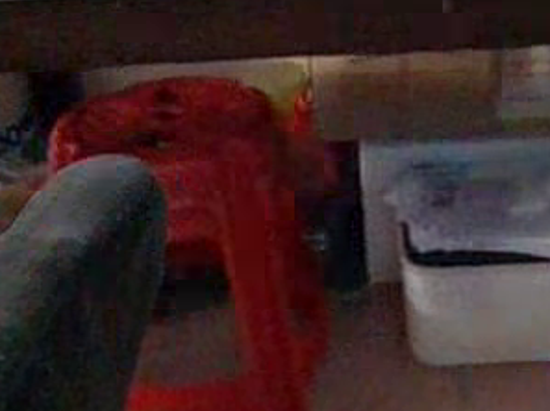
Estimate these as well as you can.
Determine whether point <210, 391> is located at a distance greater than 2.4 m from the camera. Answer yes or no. No.
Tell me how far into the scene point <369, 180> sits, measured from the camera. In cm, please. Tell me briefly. Measured from the camera, point <369, 180> is 123.6 cm away.
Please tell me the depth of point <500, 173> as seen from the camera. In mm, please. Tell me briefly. In camera coordinates, point <500, 173> has a depth of 1140 mm.
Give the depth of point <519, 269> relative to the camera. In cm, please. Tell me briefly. The distance between the lens and point <519, 269> is 103.3 cm.
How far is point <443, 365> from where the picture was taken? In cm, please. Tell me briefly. Measured from the camera, point <443, 365> is 117.8 cm away.
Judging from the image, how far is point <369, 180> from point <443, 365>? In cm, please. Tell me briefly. The vector from point <369, 180> to point <443, 365> has a length of 31.9 cm.
